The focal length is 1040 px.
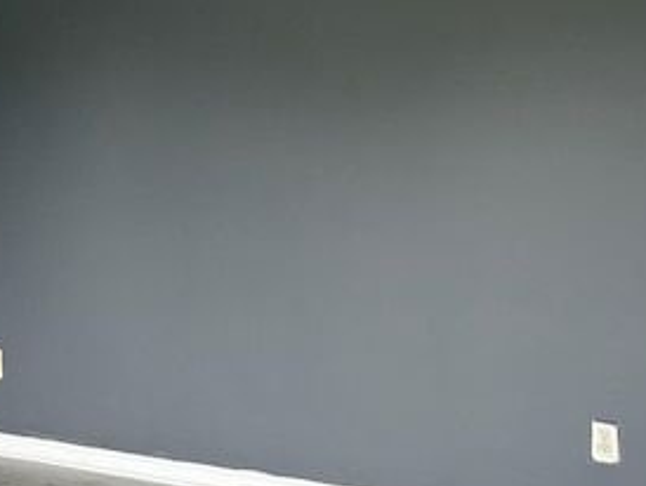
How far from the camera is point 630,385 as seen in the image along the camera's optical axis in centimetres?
308

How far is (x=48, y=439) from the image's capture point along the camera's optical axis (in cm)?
452

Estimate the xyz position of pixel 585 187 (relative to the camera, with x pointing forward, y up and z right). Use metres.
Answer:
(3.11, 0.17, 0.81)

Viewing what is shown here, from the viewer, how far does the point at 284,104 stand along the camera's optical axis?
3.74 meters

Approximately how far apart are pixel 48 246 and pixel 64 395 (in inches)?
24.2

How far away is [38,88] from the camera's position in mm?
4405

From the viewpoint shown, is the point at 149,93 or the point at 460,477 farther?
the point at 149,93

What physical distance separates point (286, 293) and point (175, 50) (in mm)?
1022

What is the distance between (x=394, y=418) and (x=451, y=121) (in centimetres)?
103

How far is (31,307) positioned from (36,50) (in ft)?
3.49

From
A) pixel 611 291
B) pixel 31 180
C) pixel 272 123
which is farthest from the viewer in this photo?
pixel 31 180

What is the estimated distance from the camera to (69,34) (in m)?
4.29

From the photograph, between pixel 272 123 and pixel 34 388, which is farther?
pixel 34 388

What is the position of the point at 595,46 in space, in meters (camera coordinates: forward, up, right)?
(3.06, 0.60, 0.83)

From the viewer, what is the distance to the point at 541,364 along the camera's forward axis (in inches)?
127

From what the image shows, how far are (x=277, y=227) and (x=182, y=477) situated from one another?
1.08 metres

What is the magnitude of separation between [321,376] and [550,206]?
1.07 m

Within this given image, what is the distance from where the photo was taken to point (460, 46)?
3.32 m

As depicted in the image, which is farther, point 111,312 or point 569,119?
point 111,312

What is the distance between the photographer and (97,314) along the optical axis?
4.31 meters

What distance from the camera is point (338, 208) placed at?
11.9 feet

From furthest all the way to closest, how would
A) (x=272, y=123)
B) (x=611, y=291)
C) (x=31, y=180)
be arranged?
(x=31, y=180), (x=272, y=123), (x=611, y=291)

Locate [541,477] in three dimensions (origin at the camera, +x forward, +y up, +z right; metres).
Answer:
(3.26, -0.75, 0.70)
